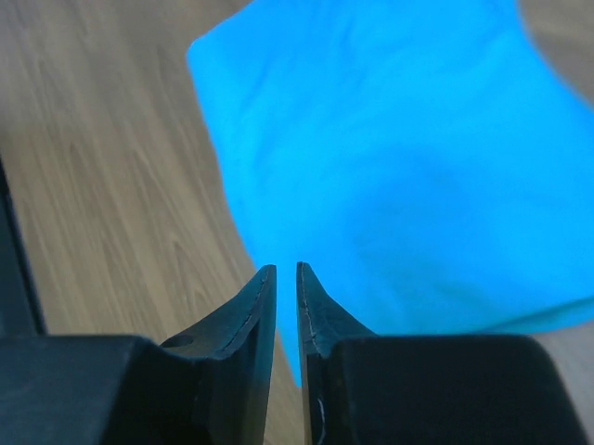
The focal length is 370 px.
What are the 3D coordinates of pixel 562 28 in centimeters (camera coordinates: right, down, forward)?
(14.4, -10.7, 19.8)

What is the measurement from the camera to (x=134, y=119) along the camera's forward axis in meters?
0.333

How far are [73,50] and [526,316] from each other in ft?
1.520

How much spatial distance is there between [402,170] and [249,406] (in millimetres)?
178

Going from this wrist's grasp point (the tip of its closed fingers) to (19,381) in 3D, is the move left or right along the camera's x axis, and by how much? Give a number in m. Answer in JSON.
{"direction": "left", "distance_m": 0.019}

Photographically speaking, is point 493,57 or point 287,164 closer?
point 493,57

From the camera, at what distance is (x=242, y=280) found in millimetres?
271

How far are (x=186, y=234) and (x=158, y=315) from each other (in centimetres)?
7.3

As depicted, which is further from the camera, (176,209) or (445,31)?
(176,209)

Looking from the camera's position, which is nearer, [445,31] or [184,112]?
[445,31]

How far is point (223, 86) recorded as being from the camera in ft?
0.845

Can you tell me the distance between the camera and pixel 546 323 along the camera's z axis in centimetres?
18.5

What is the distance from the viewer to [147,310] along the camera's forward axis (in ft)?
1.012

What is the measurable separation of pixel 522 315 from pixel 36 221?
442 mm

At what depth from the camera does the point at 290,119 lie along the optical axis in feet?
0.819

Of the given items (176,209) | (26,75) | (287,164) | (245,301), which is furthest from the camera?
(26,75)

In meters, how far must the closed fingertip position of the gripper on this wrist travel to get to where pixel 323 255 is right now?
0.090

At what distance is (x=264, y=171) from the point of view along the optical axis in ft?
0.812

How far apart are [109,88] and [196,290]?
0.220 meters

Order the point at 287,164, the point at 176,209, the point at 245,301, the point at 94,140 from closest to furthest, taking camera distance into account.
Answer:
1. the point at 245,301
2. the point at 287,164
3. the point at 176,209
4. the point at 94,140

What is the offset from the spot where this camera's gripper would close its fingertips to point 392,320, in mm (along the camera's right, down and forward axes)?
(61, 38, 69)

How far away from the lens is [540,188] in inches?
7.50

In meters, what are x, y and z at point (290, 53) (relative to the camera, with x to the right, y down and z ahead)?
(-0.005, -0.117, 0.248)

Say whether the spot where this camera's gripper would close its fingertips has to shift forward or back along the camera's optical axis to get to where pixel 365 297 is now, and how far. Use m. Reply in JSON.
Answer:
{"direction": "forward", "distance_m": 0.077}

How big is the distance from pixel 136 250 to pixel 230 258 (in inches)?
3.90

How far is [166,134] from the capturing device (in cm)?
31.5

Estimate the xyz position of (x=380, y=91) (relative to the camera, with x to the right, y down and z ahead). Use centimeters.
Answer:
(5.1, -8.4, 23.0)
